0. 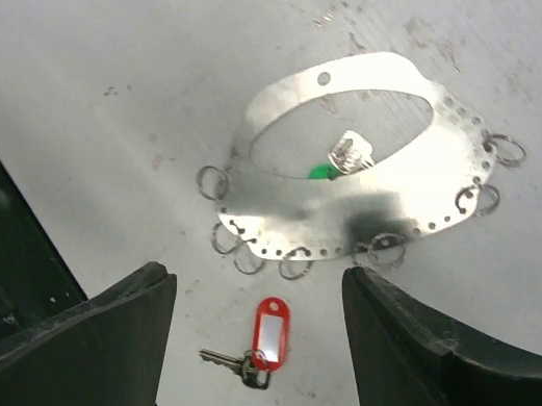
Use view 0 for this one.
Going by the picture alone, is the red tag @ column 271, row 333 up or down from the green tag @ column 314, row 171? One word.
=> down
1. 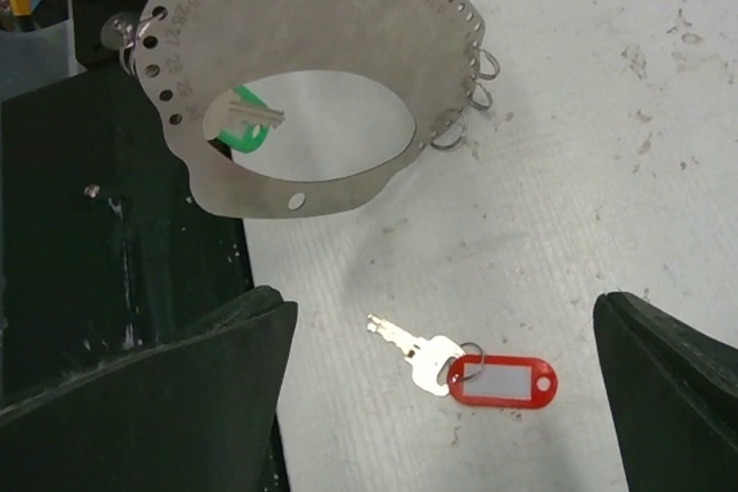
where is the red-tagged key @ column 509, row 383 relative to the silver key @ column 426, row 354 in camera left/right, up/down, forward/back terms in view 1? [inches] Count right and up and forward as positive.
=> [+1.5, -0.4, -0.4]
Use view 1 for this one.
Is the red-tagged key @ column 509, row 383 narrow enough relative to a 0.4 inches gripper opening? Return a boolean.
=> false
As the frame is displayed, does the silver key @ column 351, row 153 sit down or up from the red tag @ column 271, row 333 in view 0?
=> up
